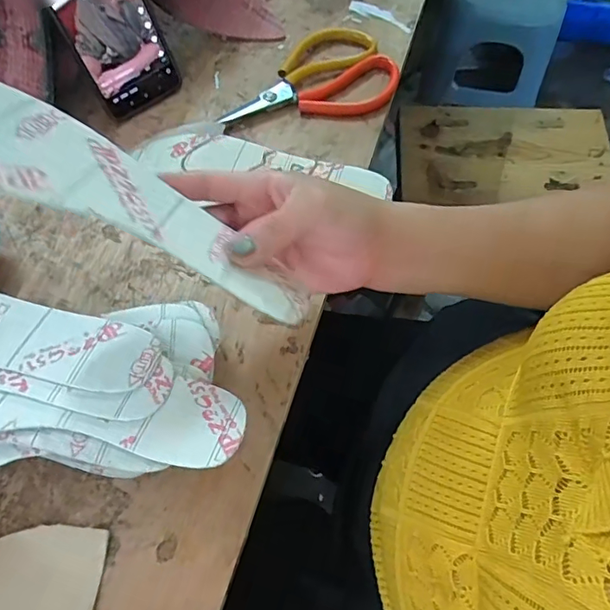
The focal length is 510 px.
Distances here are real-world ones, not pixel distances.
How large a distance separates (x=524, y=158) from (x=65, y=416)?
74.1 cm

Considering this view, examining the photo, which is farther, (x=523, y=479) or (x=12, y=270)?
(x=12, y=270)

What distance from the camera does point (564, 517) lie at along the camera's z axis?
211 mm

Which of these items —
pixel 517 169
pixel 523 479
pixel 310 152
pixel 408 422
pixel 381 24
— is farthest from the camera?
pixel 517 169

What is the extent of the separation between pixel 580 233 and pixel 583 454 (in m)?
0.195

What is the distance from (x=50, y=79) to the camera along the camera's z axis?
440 mm

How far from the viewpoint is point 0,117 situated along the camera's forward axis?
0.248 metres

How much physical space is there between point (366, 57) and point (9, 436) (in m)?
0.438

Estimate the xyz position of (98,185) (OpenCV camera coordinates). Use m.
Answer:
(-0.104, -0.060, 0.259)

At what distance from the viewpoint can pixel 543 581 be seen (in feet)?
0.672

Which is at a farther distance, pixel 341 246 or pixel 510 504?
pixel 341 246

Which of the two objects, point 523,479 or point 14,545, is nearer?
point 523,479

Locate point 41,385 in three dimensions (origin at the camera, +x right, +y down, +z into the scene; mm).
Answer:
(-159, 49, 305)

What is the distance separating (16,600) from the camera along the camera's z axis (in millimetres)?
301

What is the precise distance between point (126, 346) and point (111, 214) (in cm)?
10.4

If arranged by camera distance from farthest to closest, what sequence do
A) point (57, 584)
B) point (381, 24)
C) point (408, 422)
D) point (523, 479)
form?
point (381, 24)
point (408, 422)
point (57, 584)
point (523, 479)

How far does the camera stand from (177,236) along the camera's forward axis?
26.8 centimetres

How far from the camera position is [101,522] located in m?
0.326

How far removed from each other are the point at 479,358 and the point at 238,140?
277mm

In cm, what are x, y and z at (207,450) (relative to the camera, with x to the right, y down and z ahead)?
(-5.6, 8.4, 28.8)

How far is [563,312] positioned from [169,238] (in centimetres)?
20.4

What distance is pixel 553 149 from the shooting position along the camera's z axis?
791 millimetres

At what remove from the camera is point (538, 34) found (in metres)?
1.159
